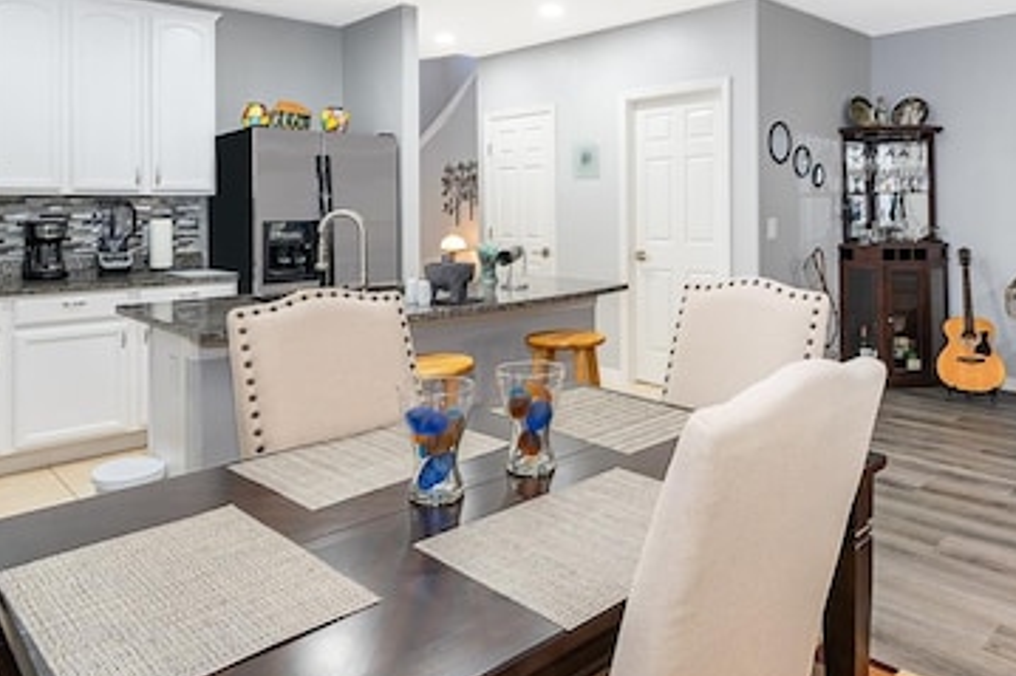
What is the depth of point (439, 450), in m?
1.421
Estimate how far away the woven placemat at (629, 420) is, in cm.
193.9
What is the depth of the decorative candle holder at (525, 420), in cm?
156.0
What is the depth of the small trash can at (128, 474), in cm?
234.9
